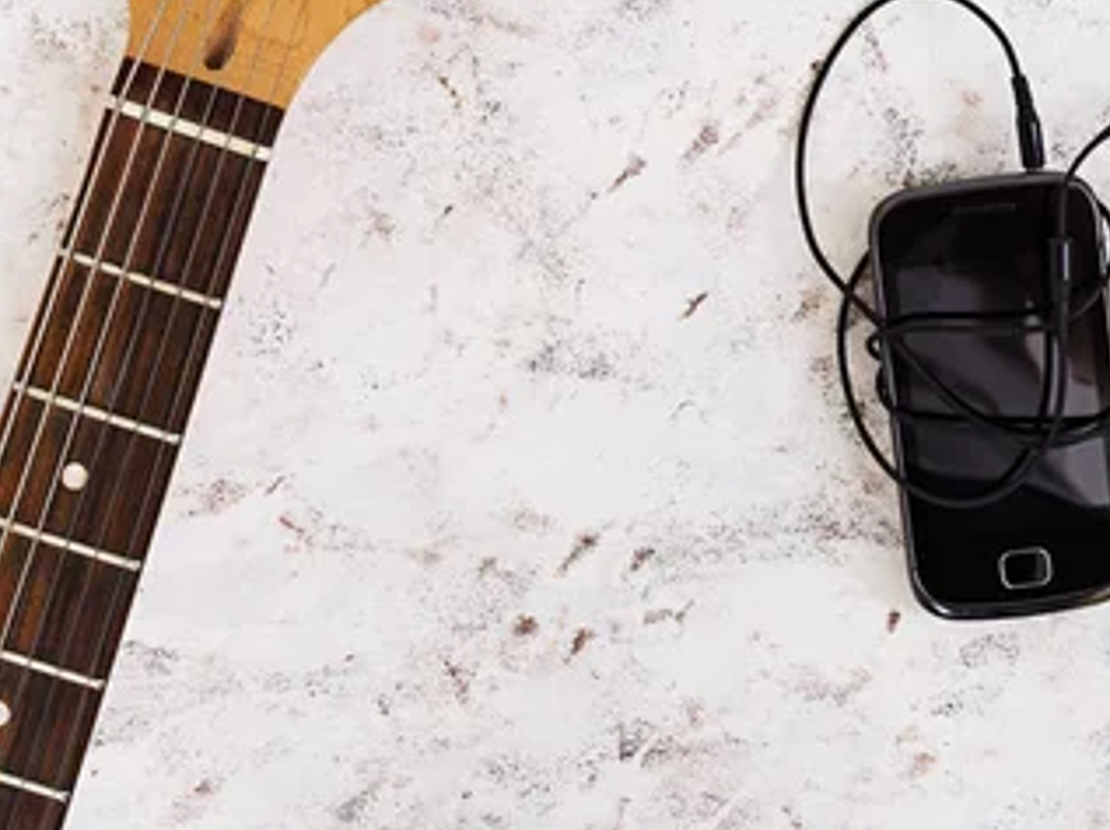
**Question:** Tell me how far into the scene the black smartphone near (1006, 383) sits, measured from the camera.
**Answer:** Its depth is about 73.5 cm.

